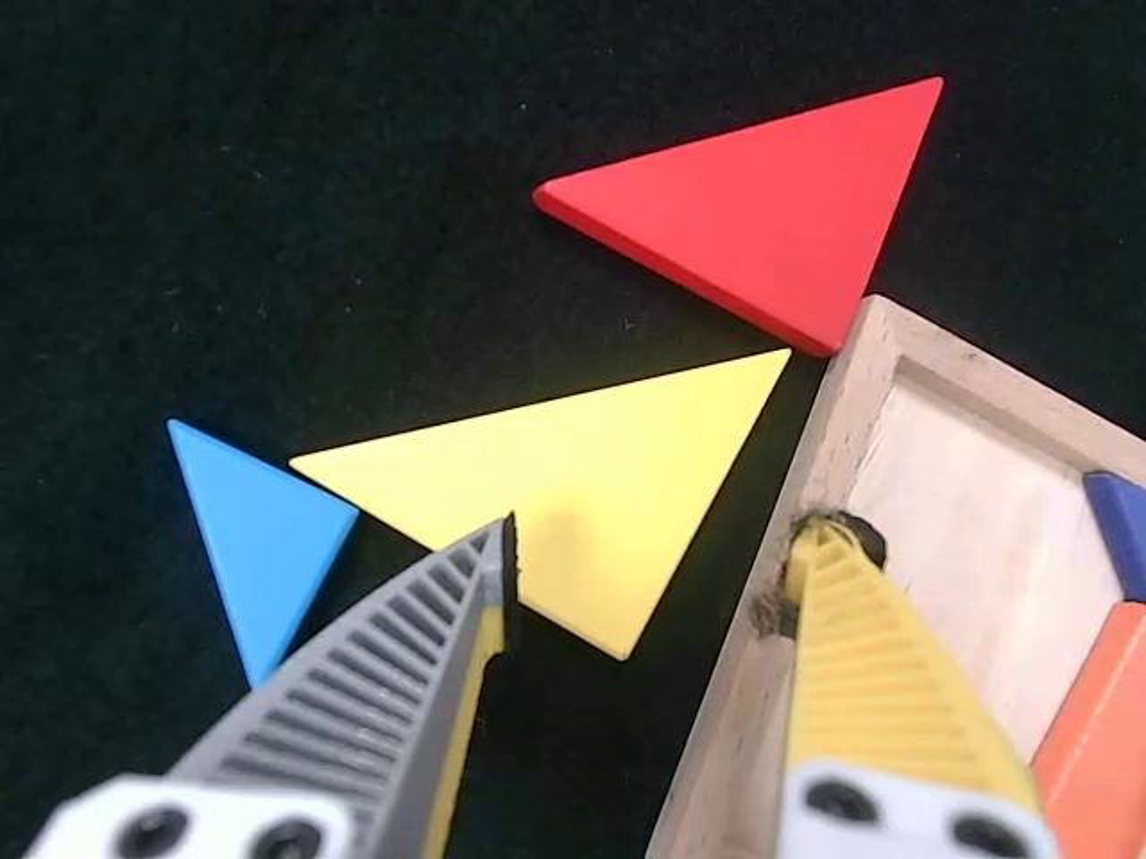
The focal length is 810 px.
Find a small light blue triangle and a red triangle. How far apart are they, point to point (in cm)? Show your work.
Small light blue triangle: pixel (264, 537), depth ≈ 13.3 cm
Red triangle: pixel (761, 208), depth ≈ 15.9 cm
Gap in the image plane ≈ 10.6 cm
Depth gap = 15.9 − 13.3 = 2.6 cm
Total distance = √(gap in the image plane² + depth gap²) = √(10.6² + 2.6²) = 10.9 cm
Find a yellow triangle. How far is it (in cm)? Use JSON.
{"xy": [573, 491], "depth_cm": 14.5}
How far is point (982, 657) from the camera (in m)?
0.16
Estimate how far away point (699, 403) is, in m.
0.15
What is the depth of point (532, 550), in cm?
14.3
